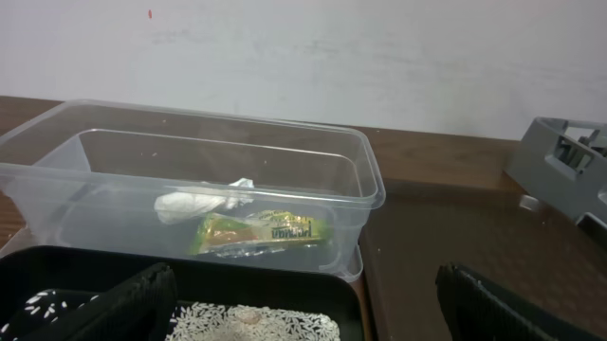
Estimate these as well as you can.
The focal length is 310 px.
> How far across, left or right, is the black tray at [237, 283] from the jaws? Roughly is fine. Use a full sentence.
Measured sideways from the fingers, the position of the black tray at [237, 283] is 2in left.
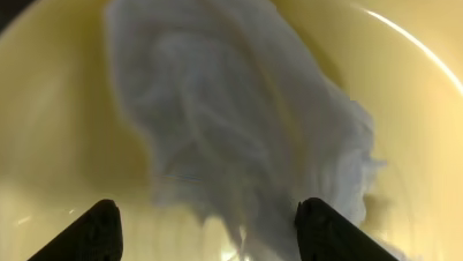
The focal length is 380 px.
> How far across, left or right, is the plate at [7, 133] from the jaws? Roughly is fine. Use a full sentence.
Measured sideways from the fingers, the position of the plate at [7, 133] is 2in left.
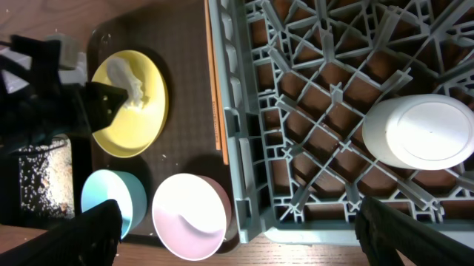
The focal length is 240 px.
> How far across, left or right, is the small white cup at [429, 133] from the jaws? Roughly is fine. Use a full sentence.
Measured sideways from the fingers, the position of the small white cup at [429, 133] is 6in right.
